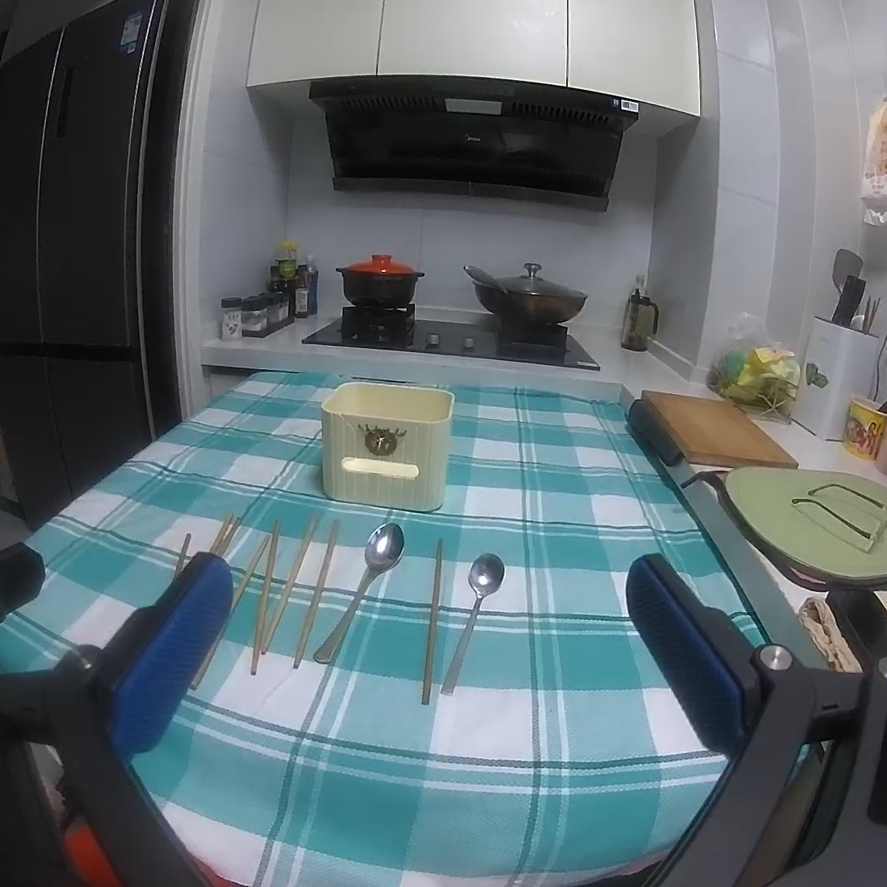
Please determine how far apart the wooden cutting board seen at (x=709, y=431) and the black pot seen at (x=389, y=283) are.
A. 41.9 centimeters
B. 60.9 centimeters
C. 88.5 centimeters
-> C. 88.5 centimeters
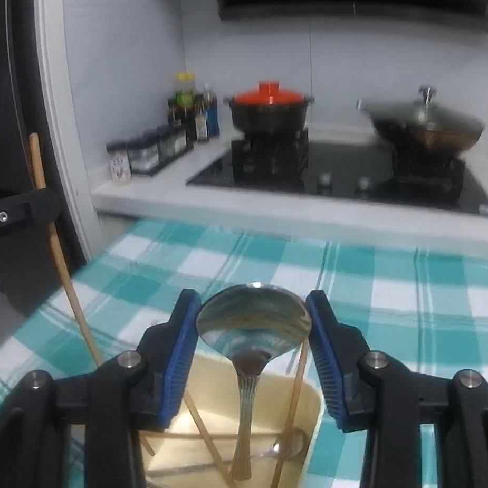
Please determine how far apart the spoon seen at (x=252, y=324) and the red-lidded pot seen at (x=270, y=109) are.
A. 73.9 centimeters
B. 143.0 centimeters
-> A. 73.9 centimeters
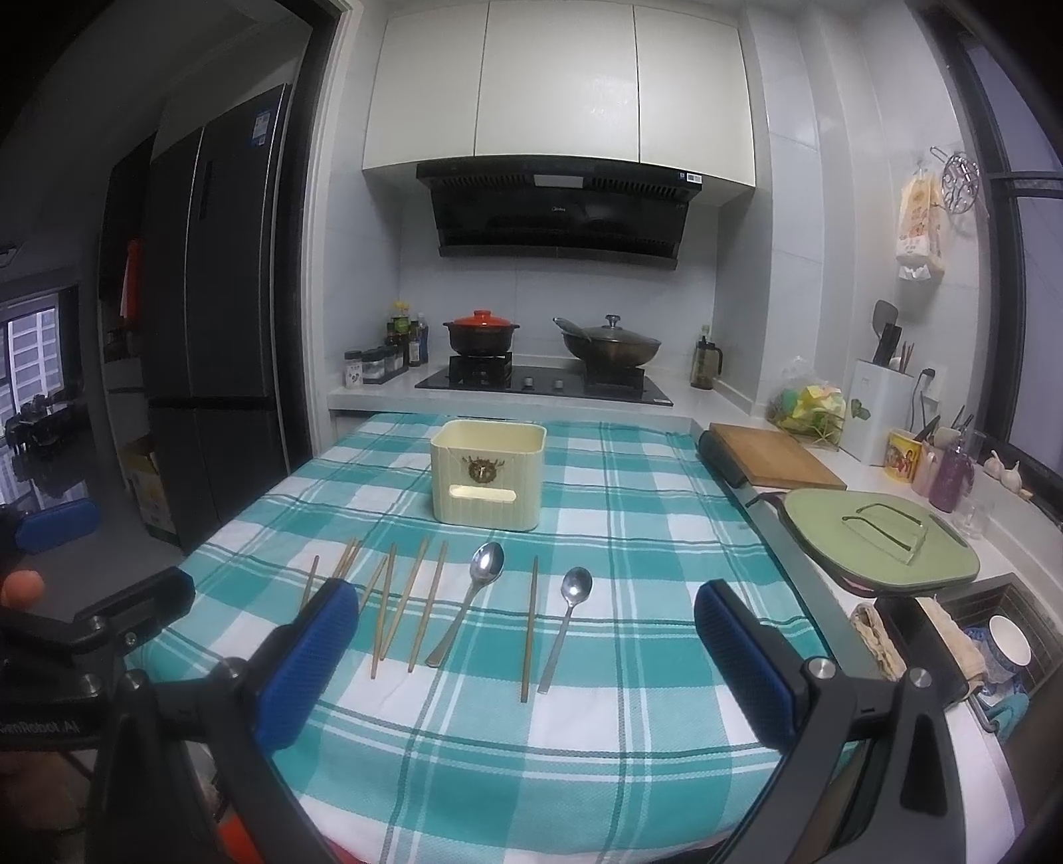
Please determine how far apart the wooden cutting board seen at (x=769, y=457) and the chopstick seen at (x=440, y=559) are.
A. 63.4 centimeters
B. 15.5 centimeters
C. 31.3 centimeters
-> A. 63.4 centimeters
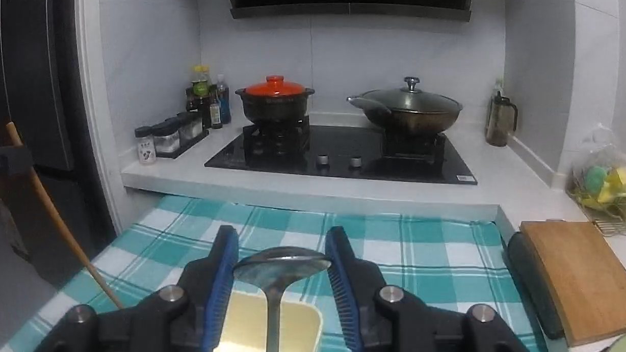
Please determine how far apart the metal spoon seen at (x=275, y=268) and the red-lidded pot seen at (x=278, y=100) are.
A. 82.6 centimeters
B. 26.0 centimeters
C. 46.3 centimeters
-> A. 82.6 centimeters
